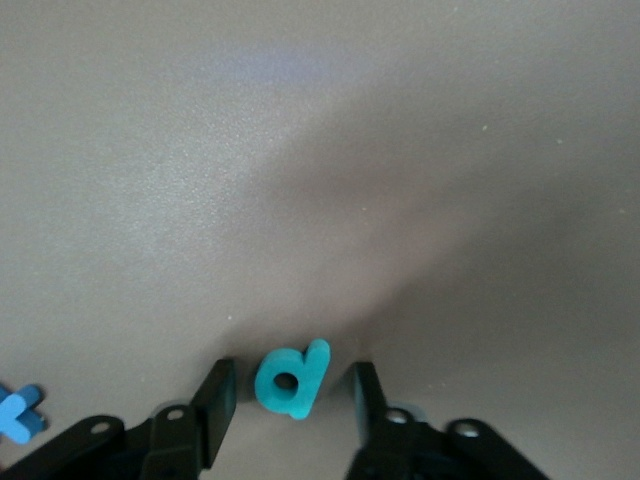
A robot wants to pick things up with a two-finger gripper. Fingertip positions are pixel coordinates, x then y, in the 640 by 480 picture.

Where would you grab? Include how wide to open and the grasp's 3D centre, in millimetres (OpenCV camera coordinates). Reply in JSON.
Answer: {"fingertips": [[236, 349], [347, 388]], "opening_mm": 46, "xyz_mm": [-12, 50, 153]}

